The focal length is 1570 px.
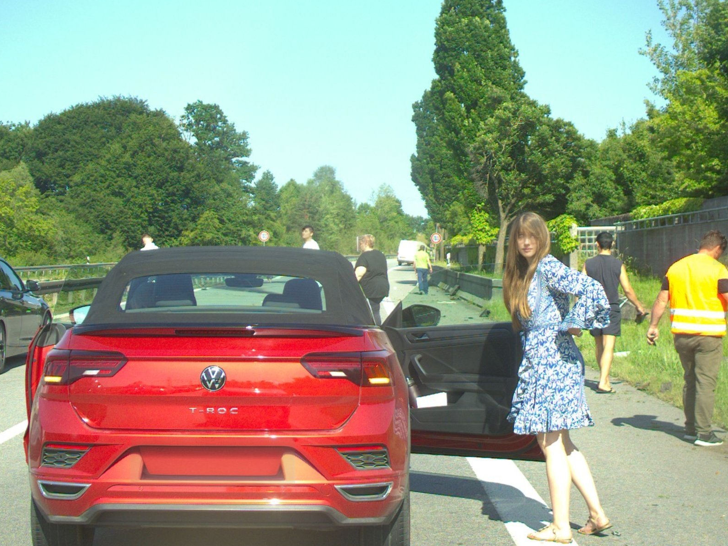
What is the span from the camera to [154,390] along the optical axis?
22.4 ft

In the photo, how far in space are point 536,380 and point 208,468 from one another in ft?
6.47

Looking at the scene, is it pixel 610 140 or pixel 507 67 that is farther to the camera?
pixel 507 67

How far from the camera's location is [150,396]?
684 centimetres

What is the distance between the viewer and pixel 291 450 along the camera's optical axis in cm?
676

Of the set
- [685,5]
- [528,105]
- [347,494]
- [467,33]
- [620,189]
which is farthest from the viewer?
[467,33]

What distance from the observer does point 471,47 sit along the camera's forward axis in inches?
2515

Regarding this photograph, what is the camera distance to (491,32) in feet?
209

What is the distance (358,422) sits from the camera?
22.6 feet

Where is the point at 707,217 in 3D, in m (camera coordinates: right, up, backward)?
(7.90, 1.28, -36.40)

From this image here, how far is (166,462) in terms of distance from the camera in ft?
22.4

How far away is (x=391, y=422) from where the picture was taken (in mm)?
6904

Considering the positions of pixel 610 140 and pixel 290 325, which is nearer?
pixel 290 325

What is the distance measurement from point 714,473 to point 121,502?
5427 millimetres

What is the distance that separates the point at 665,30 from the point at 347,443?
38.6m

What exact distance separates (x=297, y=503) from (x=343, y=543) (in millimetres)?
1026

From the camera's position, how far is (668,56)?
43893mm

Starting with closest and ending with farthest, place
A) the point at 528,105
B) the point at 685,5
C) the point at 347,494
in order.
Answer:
the point at 347,494 → the point at 685,5 → the point at 528,105

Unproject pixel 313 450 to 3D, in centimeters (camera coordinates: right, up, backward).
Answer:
(-21, -76, -678)

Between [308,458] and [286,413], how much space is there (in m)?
0.22

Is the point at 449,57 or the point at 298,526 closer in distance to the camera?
the point at 298,526

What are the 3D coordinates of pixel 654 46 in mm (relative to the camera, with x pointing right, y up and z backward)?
(8053, 6256, -43848)

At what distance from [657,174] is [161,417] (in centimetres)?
4627
